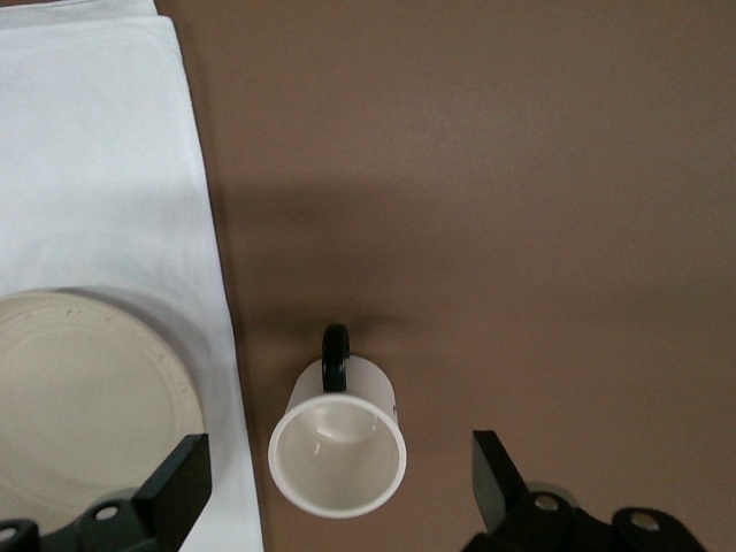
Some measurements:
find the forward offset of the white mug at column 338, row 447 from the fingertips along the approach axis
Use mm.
about 212 mm

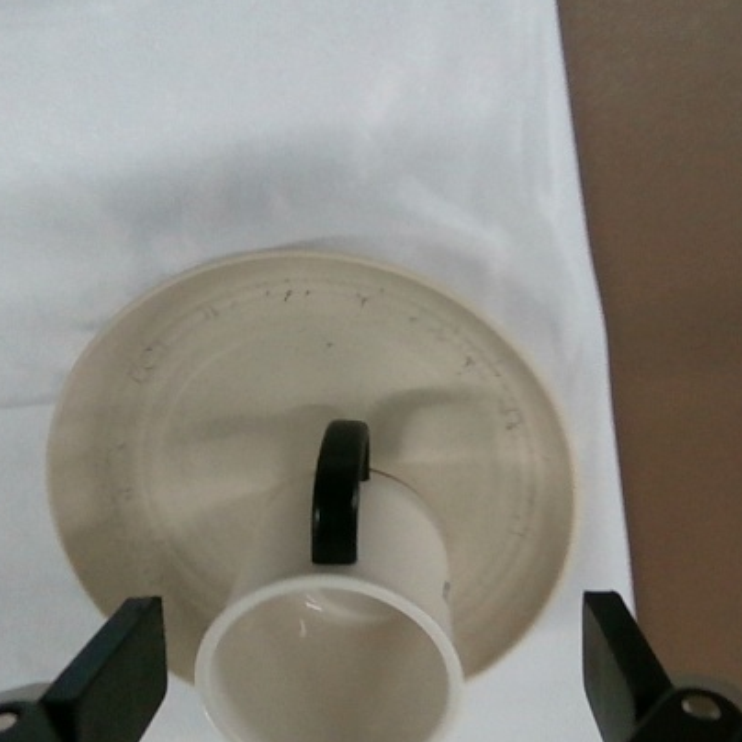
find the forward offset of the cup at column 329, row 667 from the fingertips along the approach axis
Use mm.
about 152 mm

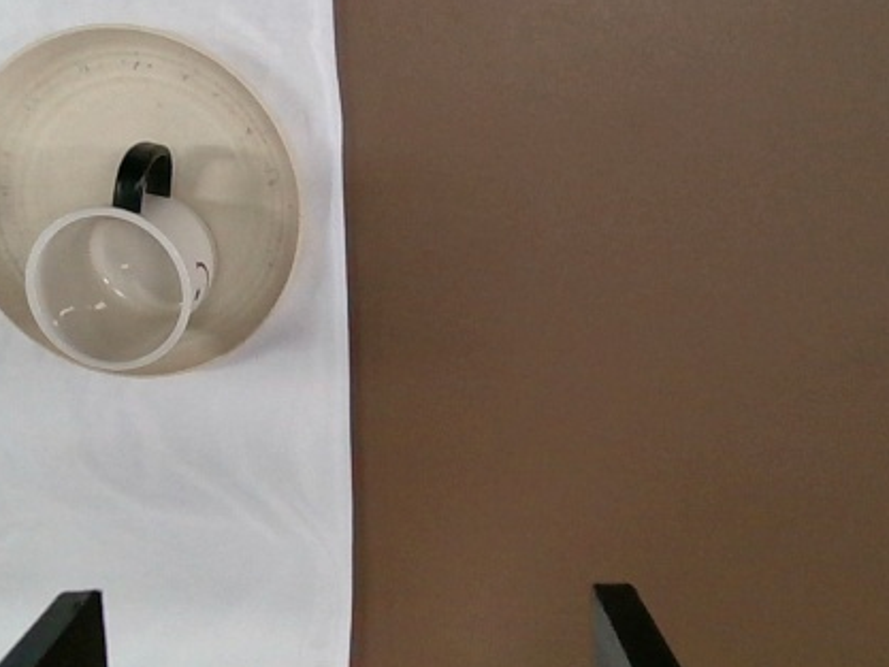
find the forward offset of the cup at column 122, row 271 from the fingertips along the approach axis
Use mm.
about 396 mm

